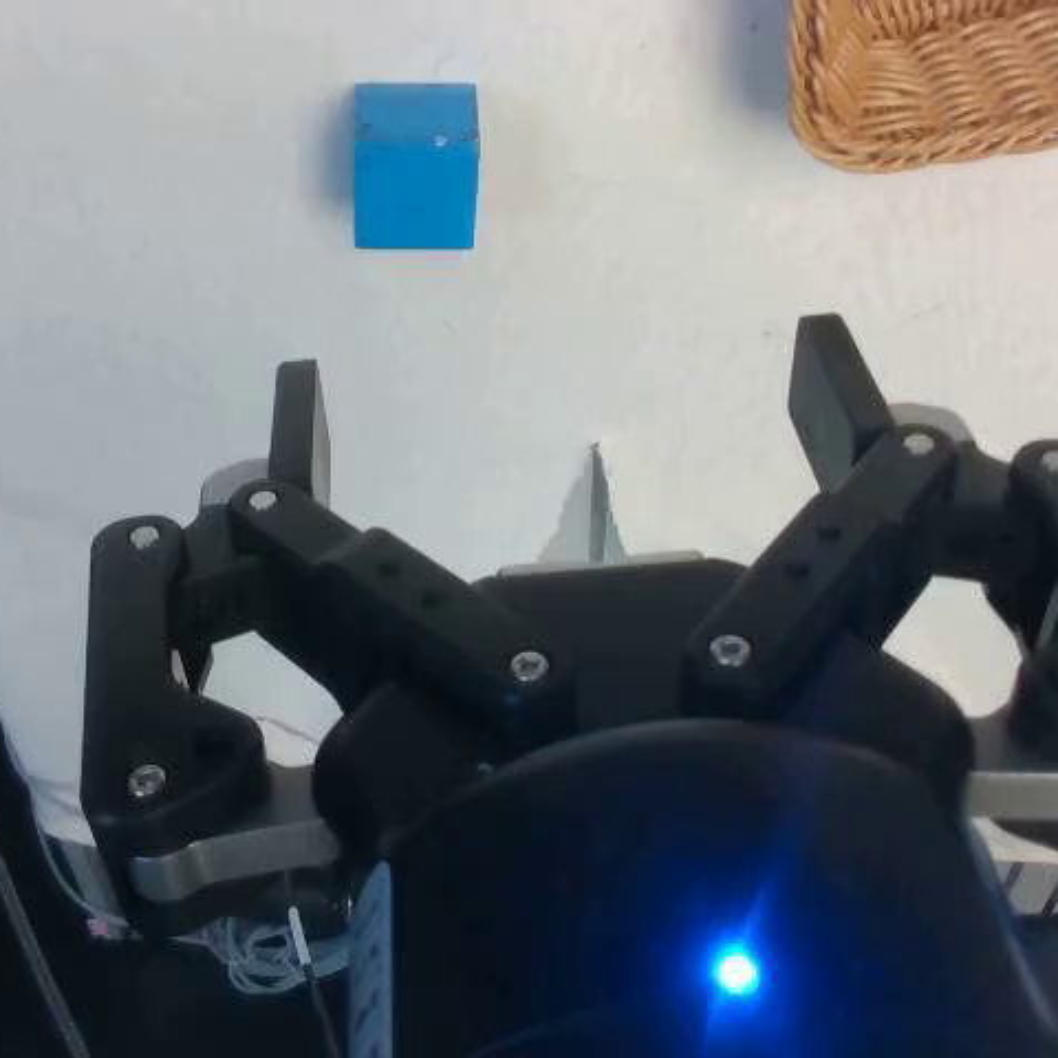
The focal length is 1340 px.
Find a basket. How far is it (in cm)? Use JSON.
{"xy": [942, 80], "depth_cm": 51.7}
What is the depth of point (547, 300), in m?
0.635
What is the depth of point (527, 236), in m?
0.610
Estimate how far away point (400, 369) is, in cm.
66.5
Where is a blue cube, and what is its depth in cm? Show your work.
Pixel: (417, 164)
Edges: (416, 84), (416, 250)
Size in the image = 250 - 84 = 166 px
True size ~ 6.7 cm
Distance = focal length * true size / size in the image = 1340 * 6.7 / 166 = 54.1 cm
